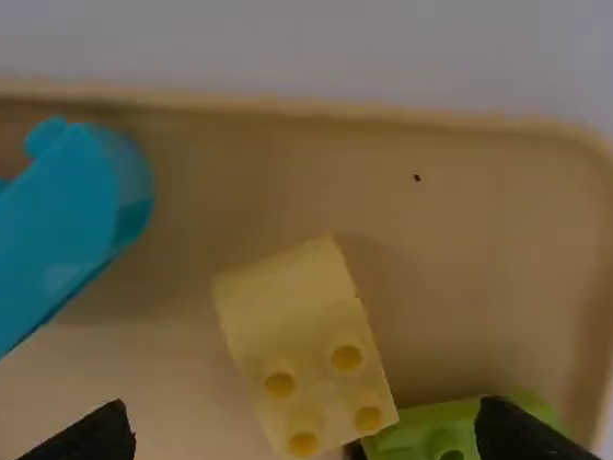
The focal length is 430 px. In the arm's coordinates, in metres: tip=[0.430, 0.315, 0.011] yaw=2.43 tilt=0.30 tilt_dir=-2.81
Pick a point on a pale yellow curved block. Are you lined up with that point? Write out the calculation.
Pale yellow curved block: at (311, 351)
Going straight down, the gripper lands at: (300, 402)
Gap right in the image ≈ 0.003 m
Gap up in the image ≈ 0.013 m
Image right, in the arm's axes = (cos(yaw), sin(yaw)) = (cos(2.43), sin(2.43)) = (-0.757, 0.653)
Image up, in the arm's axes = (-sin(yaw), cos(yaw)) = (-0.653, -0.757)
Move = gap right * image right + gap up * image up = 0.003 * (-0.757, 0.653) + 0.013 * (-0.653, -0.757) = (-0.011, -0.008) m
New position = tip + move = (0.430, 0.315) + (-0.011, -0.008) = (0.419, 0.307) m
Distance to move = sqrt((-0.011)^2 + (-0.008)^2) = 0.014 m
Lined up (within 0.02 m)? 0.014 < 0.02, so yes
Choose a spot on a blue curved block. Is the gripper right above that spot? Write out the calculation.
Blue curved block: at (44, 242)
Going straight down, the gripper lands at: (300, 402)
Gap right in the image ≈ -0.048 m
Gap up in the image ≈ 0.042 m
Image right, in the arm's axes = (cos(yaw), sin(yaw)) = (cos(2.43), sin(2.43)) = (-0.757, 0.653)
Image up, in the arm's axes = (-sin(yaw), cos(yaw)) = (-0.653, -0.757)
Move = gap right * image right + gap up * image up = -0.048 * (-0.757, 0.653) + 0.042 * (-0.653, -0.757) = (0.009, -0.063) m
New position = tip + move = (0.430, 0.315) + (0.009, -0.063) = (0.439, 0.252) m
Distance to move = sqrt(0.009^2 + (-0.063)^2) = 0.064 m
Lined up (within 0.02 m)? 0.064 >= 0.02, so no
